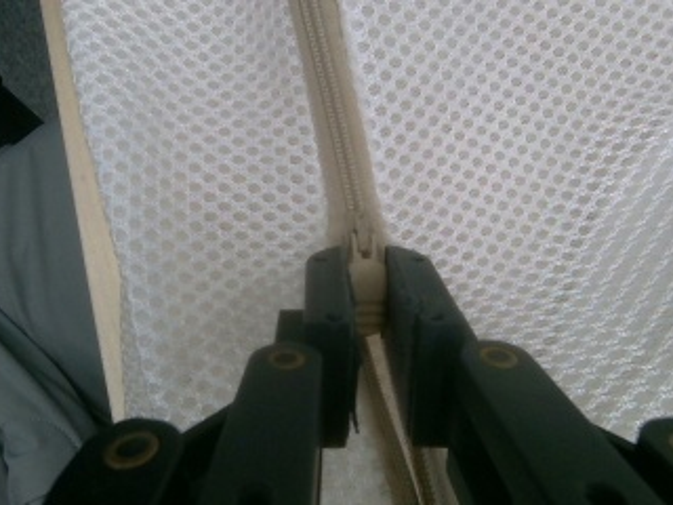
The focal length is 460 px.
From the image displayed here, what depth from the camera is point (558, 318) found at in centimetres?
12.4

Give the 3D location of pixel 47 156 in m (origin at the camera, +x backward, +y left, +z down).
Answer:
(-0.223, 0.145, -0.048)

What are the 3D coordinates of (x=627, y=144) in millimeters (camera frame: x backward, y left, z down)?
(-128, -80, -30)

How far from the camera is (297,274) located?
0.098 m

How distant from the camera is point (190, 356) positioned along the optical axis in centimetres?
9.5

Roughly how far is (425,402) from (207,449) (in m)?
0.034

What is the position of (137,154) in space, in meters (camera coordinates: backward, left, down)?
(-0.097, 0.043, -0.021)

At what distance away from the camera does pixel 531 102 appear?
13.3cm

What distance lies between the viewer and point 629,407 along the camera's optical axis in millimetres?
104

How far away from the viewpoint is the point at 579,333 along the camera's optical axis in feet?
0.401

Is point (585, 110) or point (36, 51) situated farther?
point (36, 51)

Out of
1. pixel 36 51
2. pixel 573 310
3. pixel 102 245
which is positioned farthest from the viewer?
pixel 36 51

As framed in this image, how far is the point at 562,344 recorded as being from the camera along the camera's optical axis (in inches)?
4.77

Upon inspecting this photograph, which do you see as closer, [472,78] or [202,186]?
[202,186]

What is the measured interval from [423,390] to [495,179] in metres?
0.078

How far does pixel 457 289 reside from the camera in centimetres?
11.7

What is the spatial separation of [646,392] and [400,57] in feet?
0.343

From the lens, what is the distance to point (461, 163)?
5.15 inches

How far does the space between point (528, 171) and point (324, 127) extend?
0.065 m

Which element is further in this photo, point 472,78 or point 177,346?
point 472,78

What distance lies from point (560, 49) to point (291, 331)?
11.8 cm

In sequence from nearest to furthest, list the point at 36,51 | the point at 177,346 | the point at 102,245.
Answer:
the point at 177,346 → the point at 102,245 → the point at 36,51

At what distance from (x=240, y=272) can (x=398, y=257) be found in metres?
0.033
